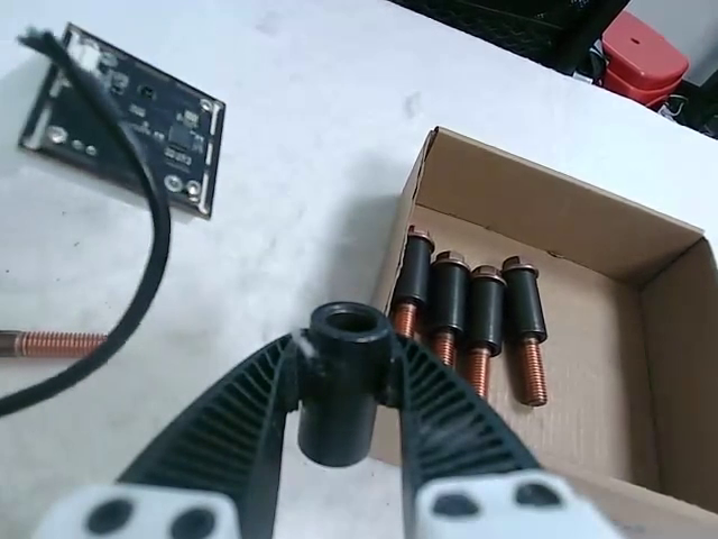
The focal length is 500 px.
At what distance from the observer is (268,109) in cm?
29.5

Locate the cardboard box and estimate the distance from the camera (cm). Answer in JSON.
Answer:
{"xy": [561, 213], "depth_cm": 26.3}

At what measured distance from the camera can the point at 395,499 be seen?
194 millimetres

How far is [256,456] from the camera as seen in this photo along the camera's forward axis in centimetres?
8.8

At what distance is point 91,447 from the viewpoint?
17.7cm

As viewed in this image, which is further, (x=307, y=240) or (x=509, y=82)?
(x=509, y=82)

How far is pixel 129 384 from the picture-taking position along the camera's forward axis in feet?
0.63

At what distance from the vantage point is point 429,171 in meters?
0.26

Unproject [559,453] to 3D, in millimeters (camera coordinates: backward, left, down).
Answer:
(-220, -82, 79)

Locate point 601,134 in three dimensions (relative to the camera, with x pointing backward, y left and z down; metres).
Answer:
(-0.373, -0.170, -0.100)

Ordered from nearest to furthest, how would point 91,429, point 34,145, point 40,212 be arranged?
point 34,145
point 91,429
point 40,212

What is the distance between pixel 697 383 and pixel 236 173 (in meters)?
0.24

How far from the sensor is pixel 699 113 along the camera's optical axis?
154.0cm

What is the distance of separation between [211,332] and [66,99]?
4.54 inches

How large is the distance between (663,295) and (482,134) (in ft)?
0.48

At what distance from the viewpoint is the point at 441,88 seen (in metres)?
0.35

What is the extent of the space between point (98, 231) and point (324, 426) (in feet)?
0.51

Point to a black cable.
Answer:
(158, 258)

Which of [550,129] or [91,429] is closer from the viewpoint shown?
[91,429]

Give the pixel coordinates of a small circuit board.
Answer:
(129, 116)
